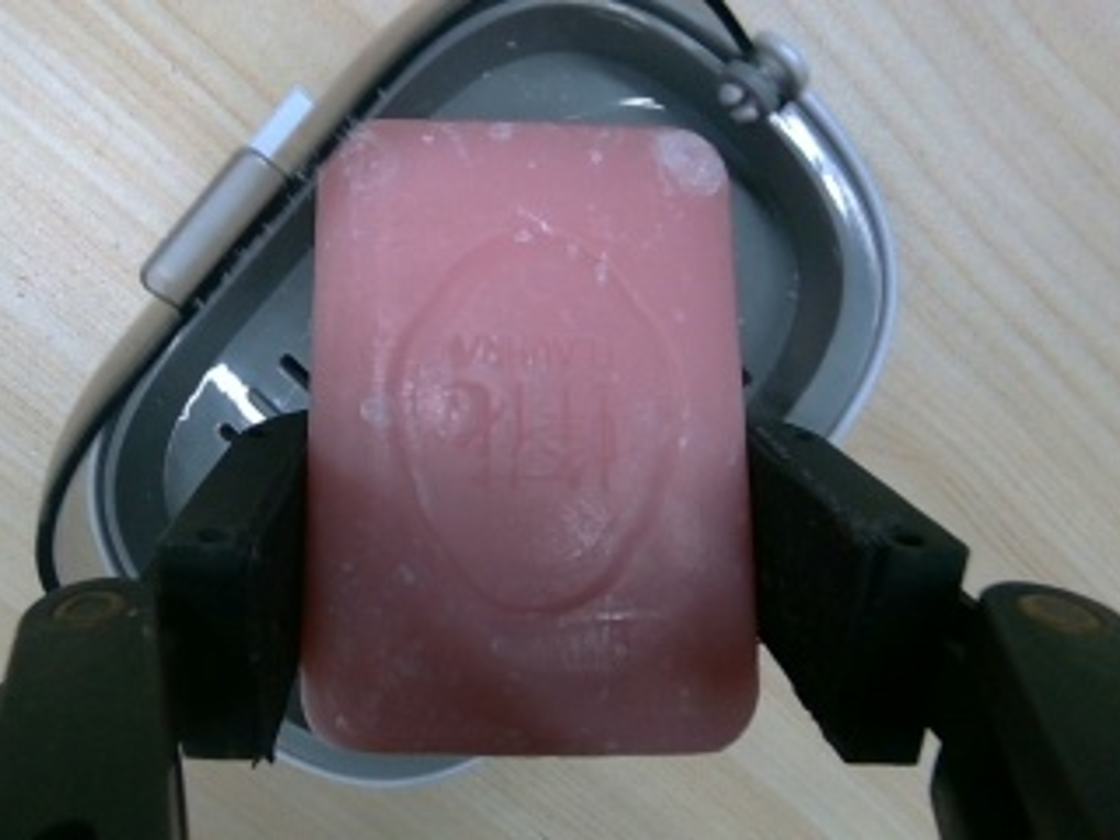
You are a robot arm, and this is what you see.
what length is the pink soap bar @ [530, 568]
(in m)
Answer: 0.069
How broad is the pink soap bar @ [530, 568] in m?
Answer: 0.048
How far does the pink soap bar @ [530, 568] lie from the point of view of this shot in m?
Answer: 0.082
